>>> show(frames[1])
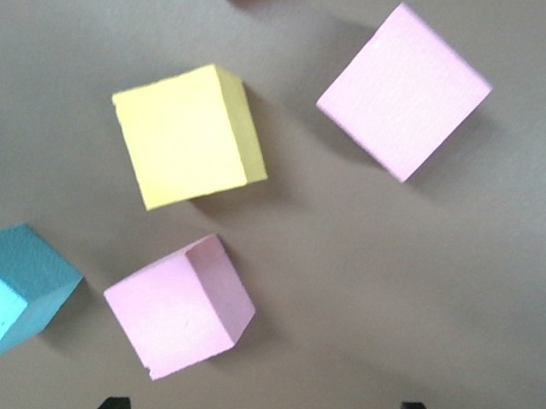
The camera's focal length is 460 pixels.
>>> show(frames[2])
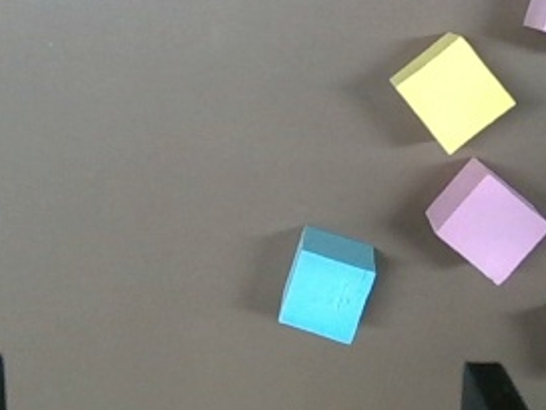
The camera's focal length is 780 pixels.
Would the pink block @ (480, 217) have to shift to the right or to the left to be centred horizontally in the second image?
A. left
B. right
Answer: A
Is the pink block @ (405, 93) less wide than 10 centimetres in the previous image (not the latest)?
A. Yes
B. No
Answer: A
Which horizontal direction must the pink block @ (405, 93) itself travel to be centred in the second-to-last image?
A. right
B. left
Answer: B
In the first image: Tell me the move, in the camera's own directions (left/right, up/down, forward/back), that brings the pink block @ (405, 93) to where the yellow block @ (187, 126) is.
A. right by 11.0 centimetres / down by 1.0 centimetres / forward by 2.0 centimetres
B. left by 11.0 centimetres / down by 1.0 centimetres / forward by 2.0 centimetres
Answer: B
